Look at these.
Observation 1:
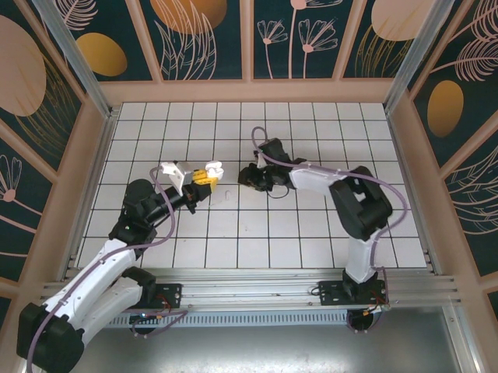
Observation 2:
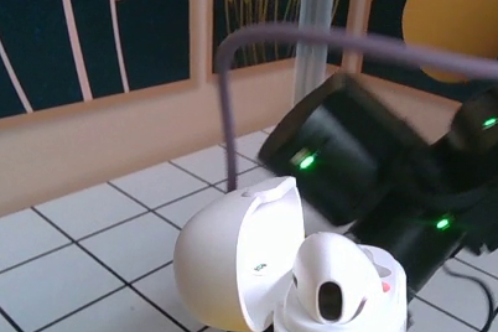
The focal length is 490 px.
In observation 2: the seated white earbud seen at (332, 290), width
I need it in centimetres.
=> roughly 1.2 centimetres
